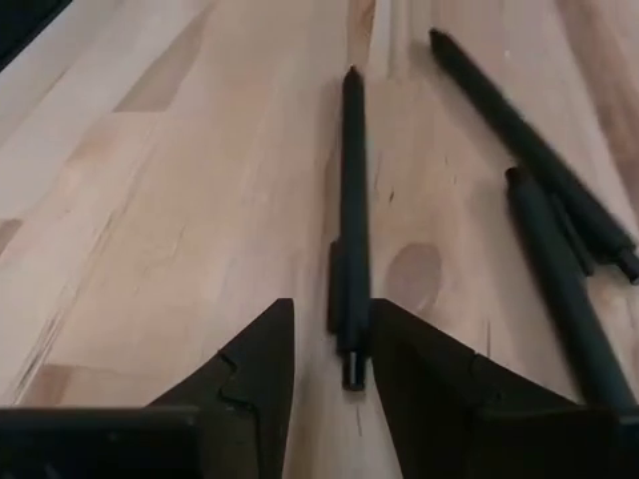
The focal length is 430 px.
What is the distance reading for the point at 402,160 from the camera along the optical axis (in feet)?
0.54

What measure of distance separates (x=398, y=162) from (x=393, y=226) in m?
0.03

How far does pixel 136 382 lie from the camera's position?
0.393 ft

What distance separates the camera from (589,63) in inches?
7.34

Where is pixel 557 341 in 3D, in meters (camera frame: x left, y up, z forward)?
(-0.061, -0.026, 0.115)

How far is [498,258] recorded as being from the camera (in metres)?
0.13

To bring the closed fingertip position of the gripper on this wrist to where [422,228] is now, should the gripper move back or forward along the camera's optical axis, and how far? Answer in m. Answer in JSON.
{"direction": "forward", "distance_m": 0.033}

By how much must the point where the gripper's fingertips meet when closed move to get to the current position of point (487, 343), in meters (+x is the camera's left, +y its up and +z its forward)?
(-0.040, -0.009, 0.007)

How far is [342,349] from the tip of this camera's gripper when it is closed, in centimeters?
1.3

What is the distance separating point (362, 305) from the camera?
0.12 m

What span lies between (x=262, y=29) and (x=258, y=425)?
0.774ft

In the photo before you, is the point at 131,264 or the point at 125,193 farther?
the point at 125,193

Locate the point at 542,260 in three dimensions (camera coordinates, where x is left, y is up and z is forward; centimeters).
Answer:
(-6.3, -0.6, 12.6)

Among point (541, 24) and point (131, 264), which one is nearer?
point (131, 264)

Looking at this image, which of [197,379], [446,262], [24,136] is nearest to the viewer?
[197,379]

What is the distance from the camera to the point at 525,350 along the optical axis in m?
0.11

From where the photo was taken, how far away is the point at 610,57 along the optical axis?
18.7 centimetres

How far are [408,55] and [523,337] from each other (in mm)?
146

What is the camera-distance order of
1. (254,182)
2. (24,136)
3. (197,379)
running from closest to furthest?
(197,379) < (254,182) < (24,136)

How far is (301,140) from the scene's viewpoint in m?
0.18

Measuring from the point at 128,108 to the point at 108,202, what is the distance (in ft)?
0.22

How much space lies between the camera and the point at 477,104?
0.17 meters

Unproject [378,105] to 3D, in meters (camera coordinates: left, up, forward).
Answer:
(-0.025, 0.057, 0.186)

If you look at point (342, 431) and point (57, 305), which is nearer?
point (342, 431)

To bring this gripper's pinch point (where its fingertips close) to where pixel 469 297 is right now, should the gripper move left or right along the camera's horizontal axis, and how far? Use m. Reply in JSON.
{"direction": "right", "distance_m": 0.038}

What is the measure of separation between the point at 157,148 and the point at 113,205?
3.5 centimetres

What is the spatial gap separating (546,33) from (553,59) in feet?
0.07
